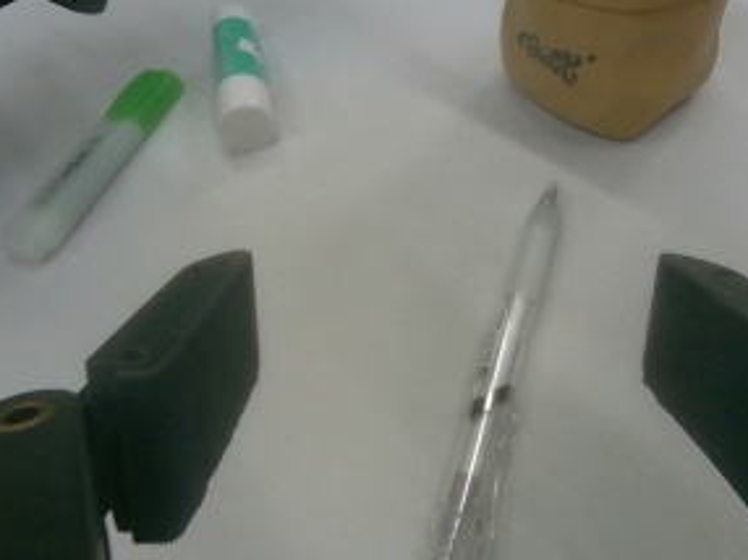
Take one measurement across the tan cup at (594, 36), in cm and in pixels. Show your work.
Physical size ≈ 8.1 cm
Edge pixels: (500, 36), (717, 36)
Size in pixels = 717 - 500 = 217 px
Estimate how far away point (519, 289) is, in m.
0.19
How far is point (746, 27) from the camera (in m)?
0.26
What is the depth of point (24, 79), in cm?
34.6
